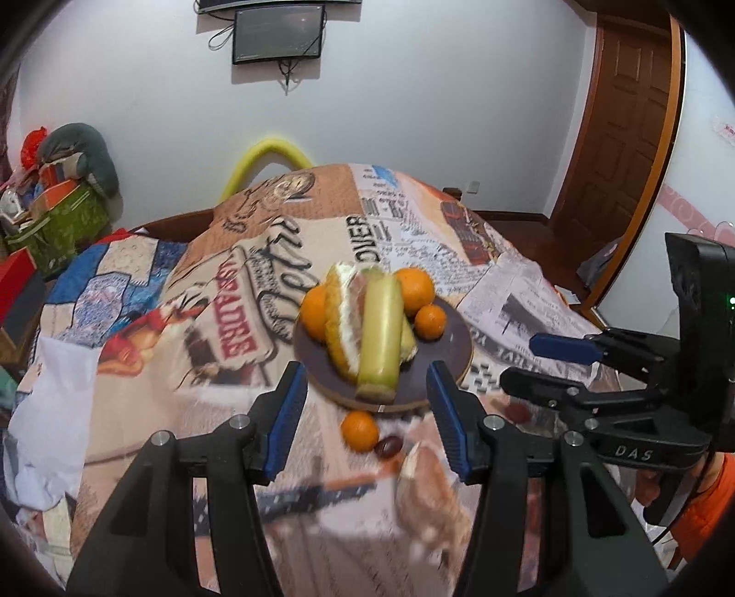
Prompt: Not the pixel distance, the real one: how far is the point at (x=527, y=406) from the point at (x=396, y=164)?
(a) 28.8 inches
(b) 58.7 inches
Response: (b)

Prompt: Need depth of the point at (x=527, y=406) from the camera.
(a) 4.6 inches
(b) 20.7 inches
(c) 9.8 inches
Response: (c)

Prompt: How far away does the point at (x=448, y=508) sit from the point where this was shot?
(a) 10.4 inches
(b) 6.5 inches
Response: (b)

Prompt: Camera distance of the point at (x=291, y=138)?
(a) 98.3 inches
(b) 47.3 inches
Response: (b)

